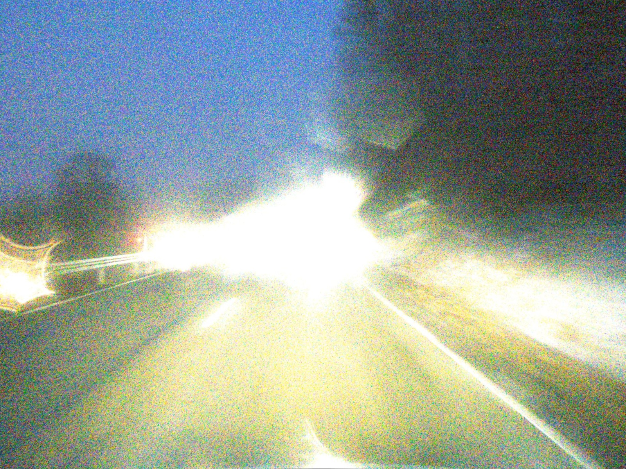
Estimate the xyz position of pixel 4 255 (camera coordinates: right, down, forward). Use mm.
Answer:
(-19706, 1237, 40486)

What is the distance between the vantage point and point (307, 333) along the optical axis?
9746mm

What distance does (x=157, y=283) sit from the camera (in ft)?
61.7

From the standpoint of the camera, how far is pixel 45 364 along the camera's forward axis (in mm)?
7261

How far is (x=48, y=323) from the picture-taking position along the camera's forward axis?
35.3ft

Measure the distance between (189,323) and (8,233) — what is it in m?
33.5

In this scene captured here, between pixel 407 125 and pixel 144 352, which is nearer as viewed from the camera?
pixel 144 352

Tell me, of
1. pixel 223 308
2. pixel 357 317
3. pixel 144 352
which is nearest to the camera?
pixel 144 352

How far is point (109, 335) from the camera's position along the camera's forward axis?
30.8ft

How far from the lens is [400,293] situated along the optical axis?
1479cm

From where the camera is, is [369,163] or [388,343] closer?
[388,343]

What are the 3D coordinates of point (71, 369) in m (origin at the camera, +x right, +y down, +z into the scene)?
(-2.71, 1.44, 7.13)

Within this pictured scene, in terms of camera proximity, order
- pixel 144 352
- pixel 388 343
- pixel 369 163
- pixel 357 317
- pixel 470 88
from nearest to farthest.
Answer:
pixel 144 352 < pixel 388 343 < pixel 357 317 < pixel 470 88 < pixel 369 163

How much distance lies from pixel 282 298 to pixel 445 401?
900 centimetres

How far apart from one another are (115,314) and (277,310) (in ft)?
9.92

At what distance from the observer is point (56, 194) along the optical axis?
64375mm

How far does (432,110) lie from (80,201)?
41.7 m

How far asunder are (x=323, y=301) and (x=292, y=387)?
24.9 ft

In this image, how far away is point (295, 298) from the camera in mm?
15083

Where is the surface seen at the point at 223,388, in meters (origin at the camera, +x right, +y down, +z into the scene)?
(-0.91, 1.49, 6.44)

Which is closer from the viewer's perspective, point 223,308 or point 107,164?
point 223,308

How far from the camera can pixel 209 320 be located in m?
11.0

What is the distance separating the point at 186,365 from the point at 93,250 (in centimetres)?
6222
